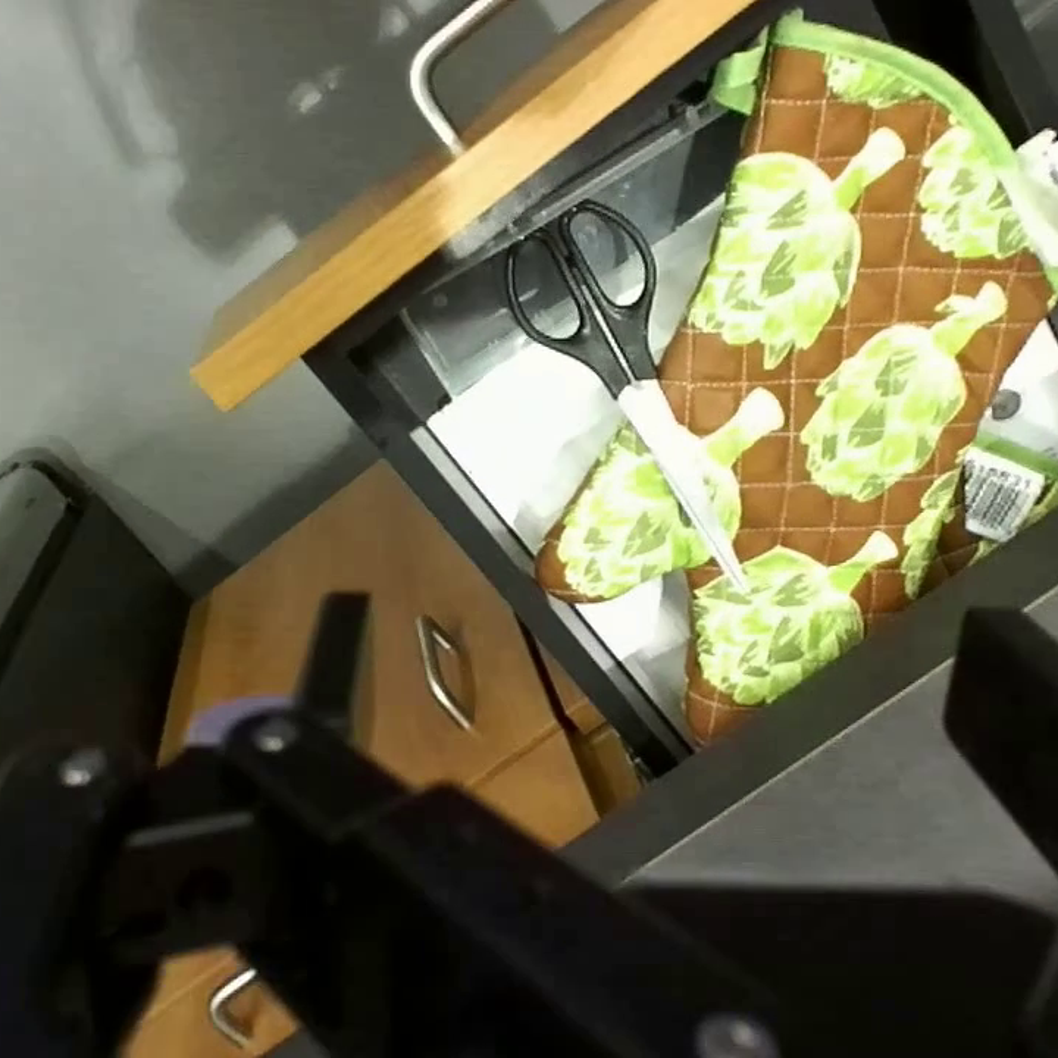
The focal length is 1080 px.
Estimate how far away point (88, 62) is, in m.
1.10
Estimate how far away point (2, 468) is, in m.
1.18
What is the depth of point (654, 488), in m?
0.43
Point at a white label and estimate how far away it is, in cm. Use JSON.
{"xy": [1004, 487], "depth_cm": 47.0}
